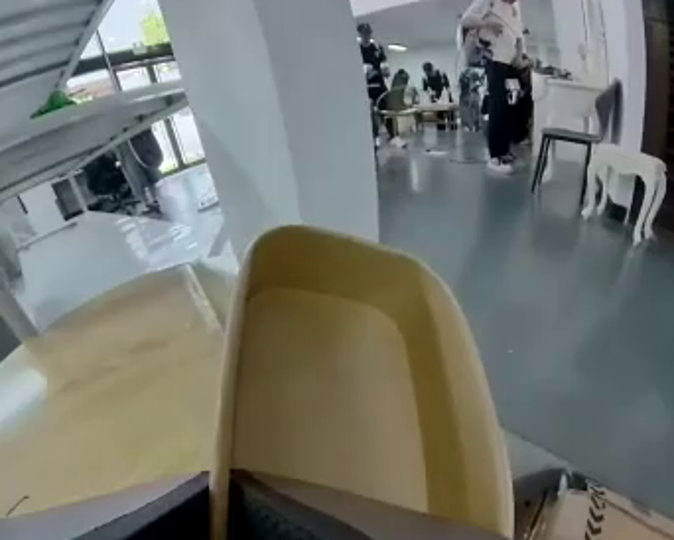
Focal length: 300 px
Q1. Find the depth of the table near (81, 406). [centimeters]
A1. It's roughly 20.1cm from the lens.

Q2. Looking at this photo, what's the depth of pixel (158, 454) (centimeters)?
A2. Estimated at 17.2cm.

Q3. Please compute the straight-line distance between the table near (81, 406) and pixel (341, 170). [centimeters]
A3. Around 53.7cm, point to point.

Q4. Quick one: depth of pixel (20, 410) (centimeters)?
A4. It's roughly 18.2cm from the lens.

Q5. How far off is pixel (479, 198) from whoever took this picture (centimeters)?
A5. Pixel (479, 198) sits about 211.5cm away.

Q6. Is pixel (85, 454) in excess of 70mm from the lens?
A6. Yes.

